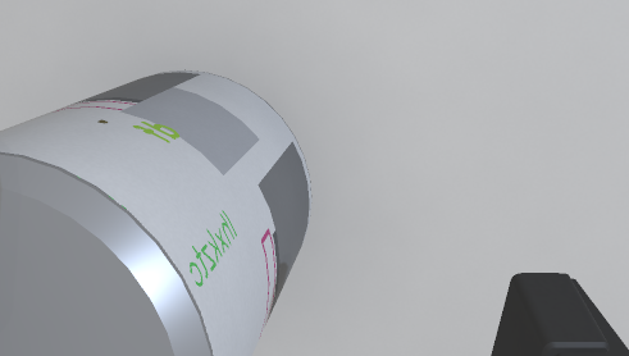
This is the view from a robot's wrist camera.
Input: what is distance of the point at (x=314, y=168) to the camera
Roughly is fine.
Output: 213 millimetres
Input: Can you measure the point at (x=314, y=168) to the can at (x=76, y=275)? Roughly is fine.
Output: 112 millimetres
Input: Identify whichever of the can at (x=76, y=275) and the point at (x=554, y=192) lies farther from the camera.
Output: the point at (x=554, y=192)
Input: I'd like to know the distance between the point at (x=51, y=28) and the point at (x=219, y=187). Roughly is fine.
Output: 106 millimetres
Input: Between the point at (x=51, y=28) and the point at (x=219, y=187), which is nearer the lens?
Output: the point at (x=219, y=187)
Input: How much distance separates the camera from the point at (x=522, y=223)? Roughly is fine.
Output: 209 millimetres
